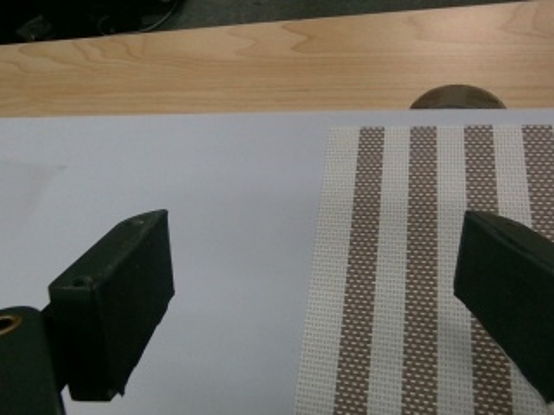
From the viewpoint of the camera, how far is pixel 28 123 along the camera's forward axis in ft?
0.791

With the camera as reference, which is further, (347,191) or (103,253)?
(347,191)

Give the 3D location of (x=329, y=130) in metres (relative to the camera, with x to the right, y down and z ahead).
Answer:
(0.026, -0.037, 0.181)

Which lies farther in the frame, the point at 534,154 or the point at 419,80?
the point at 419,80

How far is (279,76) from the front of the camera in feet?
0.763

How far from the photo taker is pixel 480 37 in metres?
0.208

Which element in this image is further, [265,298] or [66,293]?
[265,298]

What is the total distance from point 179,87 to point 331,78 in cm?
10.2

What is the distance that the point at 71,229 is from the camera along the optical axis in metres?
0.196

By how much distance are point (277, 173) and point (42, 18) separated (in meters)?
1.563

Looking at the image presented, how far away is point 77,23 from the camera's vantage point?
1.360 m

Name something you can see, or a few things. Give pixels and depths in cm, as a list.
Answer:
- mat (428, 260): 14.4 cm

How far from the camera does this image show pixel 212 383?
0.479ft

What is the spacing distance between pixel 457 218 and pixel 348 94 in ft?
0.330

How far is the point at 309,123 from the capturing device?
18.6 cm

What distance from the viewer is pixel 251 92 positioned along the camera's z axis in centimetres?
23.3

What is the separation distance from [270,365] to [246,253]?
0.047 meters

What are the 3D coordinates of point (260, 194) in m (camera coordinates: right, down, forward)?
(-0.008, -0.006, 0.176)
